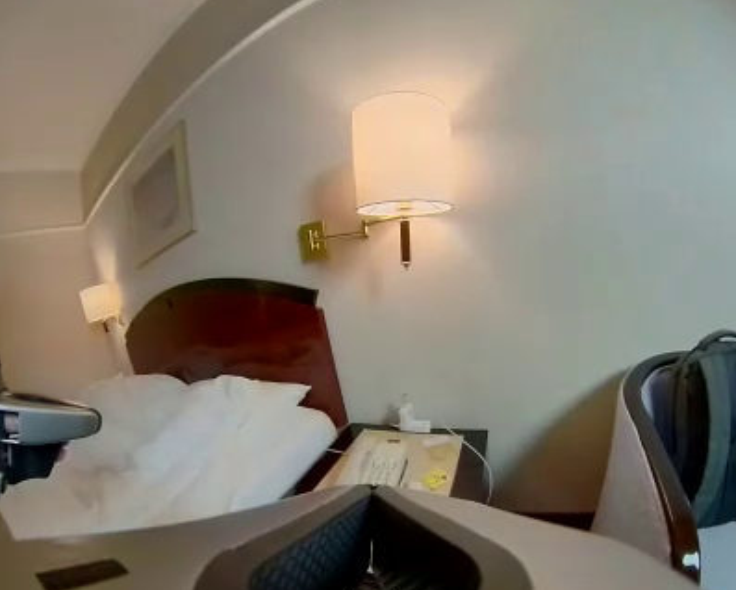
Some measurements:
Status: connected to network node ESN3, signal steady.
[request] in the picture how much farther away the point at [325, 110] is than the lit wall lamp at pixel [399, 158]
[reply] The point at [325, 110] is farther by 29.6 centimeters.
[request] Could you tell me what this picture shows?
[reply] It shows a bedroom with a dark wooden headboard, white bedding, lamps on the wall, a bedside table and a chair with a dark backpack on it, seen past parts of a gripper.
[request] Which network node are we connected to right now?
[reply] We are connected to network node ESN3.
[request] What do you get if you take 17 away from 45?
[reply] 28
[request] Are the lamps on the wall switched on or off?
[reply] Switched on
